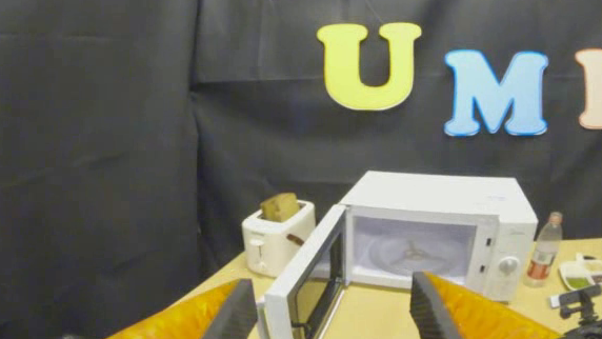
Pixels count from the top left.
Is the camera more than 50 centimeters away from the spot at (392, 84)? Yes.
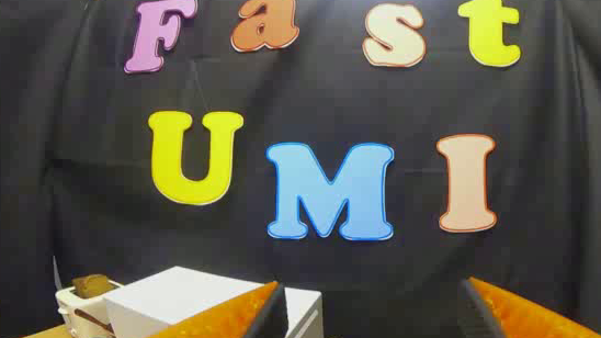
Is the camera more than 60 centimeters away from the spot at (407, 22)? Yes.
